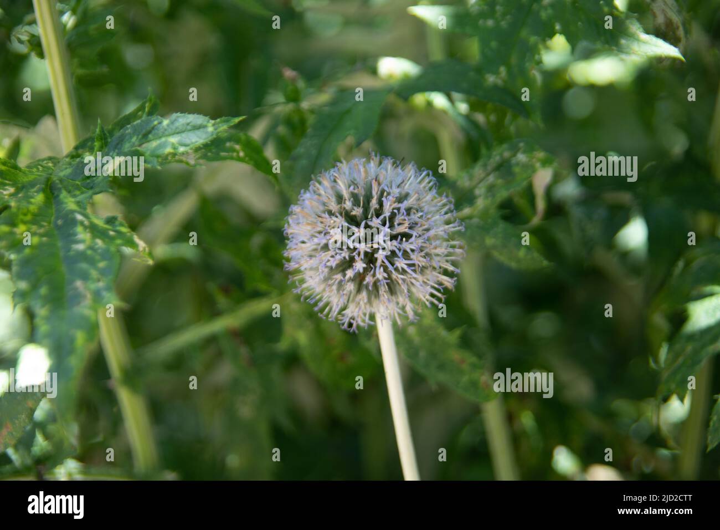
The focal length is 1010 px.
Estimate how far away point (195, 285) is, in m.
0.440
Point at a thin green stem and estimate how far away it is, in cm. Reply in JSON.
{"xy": [494, 406], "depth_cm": 36.4}
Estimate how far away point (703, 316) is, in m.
0.302
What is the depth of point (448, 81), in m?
0.302
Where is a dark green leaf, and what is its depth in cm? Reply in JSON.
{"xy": [458, 83], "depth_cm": 30.1}
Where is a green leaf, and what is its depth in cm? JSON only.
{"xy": [168, 138], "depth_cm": 26.6}
